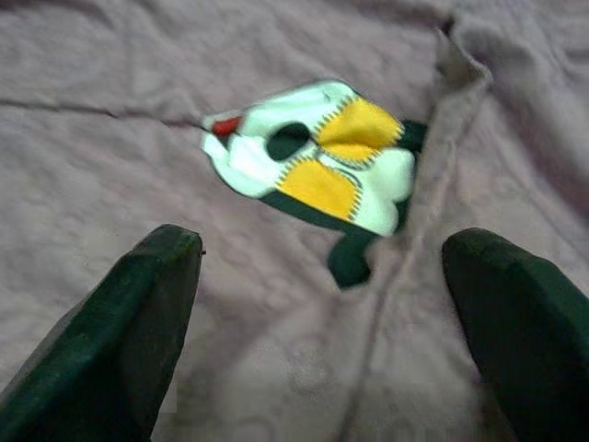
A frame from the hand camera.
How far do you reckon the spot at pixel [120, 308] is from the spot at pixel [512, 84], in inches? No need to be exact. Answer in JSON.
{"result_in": 8}

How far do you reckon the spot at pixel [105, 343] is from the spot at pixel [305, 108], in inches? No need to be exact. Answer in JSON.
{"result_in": 5}

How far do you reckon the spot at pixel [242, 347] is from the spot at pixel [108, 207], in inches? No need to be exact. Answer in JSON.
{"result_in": 3}

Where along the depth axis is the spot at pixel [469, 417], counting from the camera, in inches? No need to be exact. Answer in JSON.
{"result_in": 3}

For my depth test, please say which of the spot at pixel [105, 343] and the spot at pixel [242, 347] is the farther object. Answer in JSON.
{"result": "spot at pixel [242, 347]"}

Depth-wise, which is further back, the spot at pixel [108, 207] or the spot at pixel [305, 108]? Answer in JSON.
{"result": "spot at pixel [305, 108]"}

